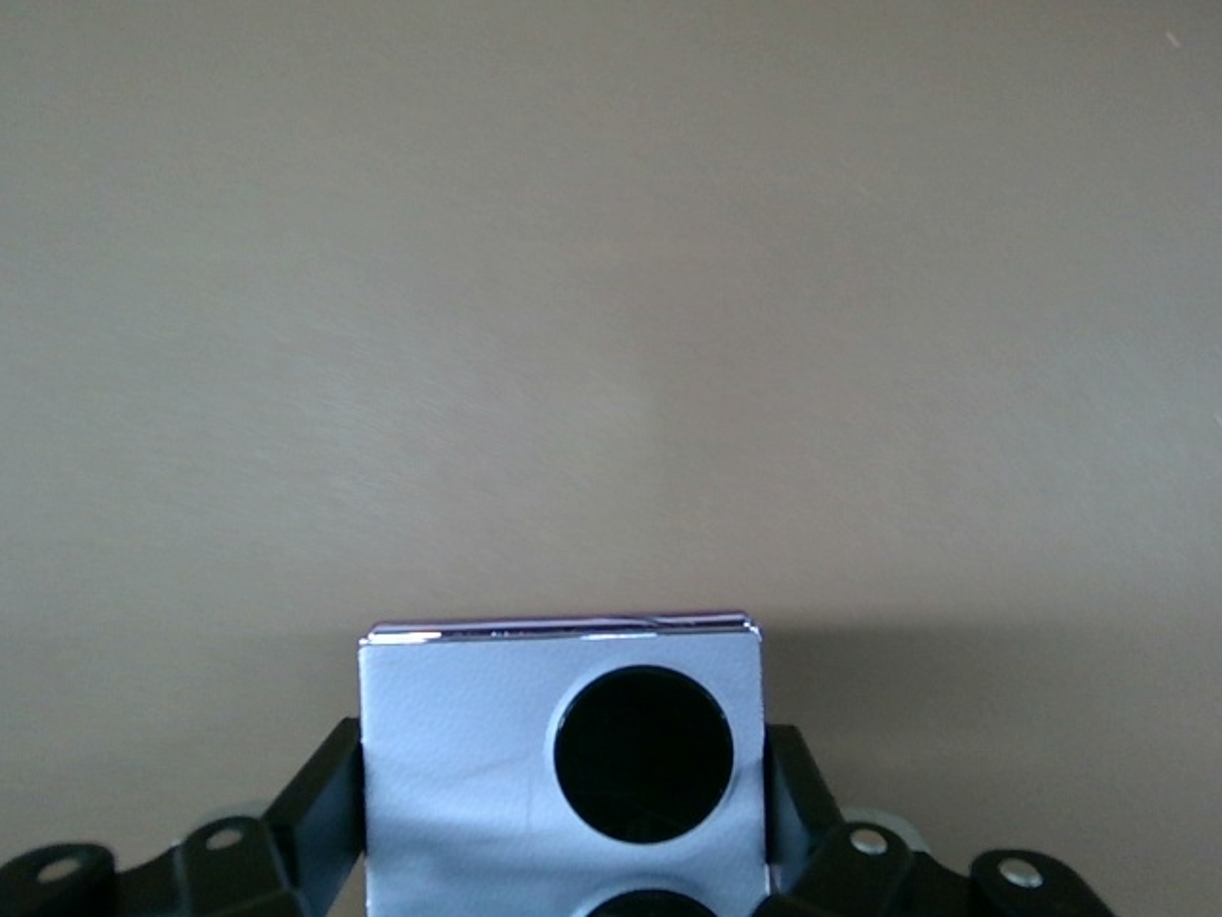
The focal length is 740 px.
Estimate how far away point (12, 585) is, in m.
0.200
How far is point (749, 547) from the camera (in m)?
0.218
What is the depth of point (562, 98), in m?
0.225
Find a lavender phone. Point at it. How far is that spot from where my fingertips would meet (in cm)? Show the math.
Where the fingertips would meet: at (570, 746), depth ≈ 16.4 cm
Lavender phone: at (558, 763), depth ≈ 12.9 cm
Forward = object depth - fingertip depth = 12.9 - 16.4 = -3.5 cm
Right of the fingertips ≈ 0.0 cm
Down from the fingertips ≈ -1.0 cm
Distance = √(forward² + right² + down²) = √((-3.5)² + 0.0² + (-1.0)²) = 3.6 cm
